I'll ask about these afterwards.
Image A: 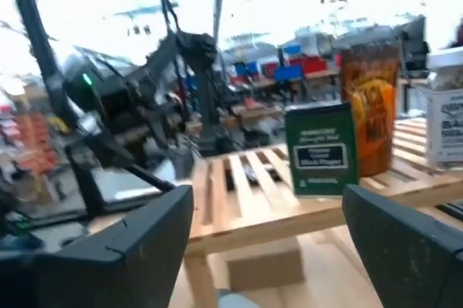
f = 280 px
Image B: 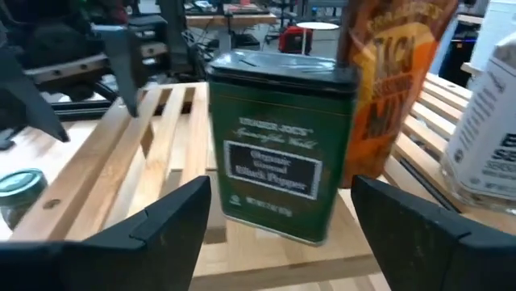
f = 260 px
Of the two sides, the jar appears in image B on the left.
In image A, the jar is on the right.
